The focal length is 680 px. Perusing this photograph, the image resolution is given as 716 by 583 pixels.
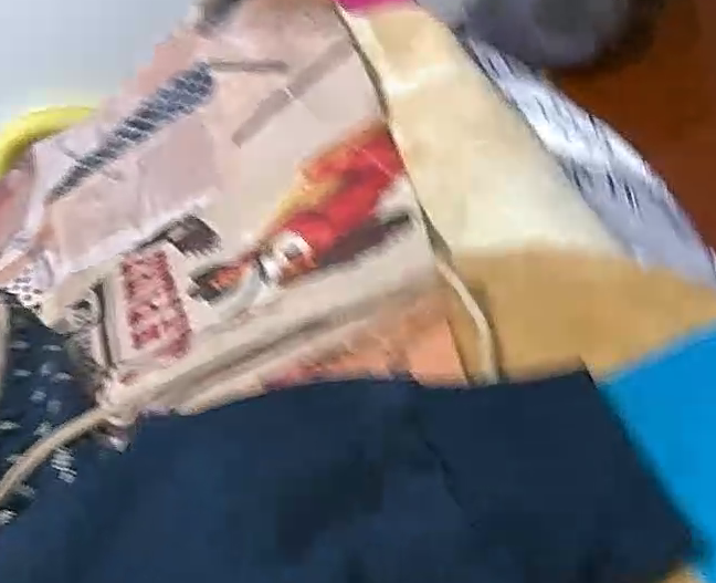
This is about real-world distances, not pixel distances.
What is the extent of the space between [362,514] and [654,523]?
82 millimetres

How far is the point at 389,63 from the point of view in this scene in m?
0.58

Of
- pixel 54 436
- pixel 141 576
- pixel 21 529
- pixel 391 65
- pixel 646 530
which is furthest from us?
pixel 391 65

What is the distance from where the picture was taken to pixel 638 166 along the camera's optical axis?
552mm

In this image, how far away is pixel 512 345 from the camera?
0.23 m

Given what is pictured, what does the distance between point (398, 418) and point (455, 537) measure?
0.149 feet

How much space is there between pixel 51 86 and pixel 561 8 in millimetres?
1012

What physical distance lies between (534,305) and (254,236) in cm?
28.2

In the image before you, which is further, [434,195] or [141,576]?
[434,195]

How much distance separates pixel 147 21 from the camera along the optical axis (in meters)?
1.30

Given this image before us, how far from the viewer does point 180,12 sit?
1313 mm

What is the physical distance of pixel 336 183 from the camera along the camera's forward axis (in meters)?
0.49

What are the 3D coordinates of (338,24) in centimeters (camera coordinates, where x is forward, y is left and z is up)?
(61.6, 2.0, 25.6)

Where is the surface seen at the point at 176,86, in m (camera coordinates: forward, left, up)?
(0.627, 0.173, 0.205)

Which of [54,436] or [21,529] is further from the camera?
[54,436]

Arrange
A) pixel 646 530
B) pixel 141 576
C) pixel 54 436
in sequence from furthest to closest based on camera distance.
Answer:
pixel 54 436
pixel 141 576
pixel 646 530

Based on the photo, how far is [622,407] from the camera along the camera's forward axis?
20.4 cm

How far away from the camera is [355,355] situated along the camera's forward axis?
25.8 cm

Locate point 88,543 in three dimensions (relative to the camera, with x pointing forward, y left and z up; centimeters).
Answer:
(20.0, 9.0, -7.8)

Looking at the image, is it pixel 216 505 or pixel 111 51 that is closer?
pixel 216 505

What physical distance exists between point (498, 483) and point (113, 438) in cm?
16.3

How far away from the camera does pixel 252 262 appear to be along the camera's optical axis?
46.3 cm

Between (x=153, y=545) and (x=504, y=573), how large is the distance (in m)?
0.11
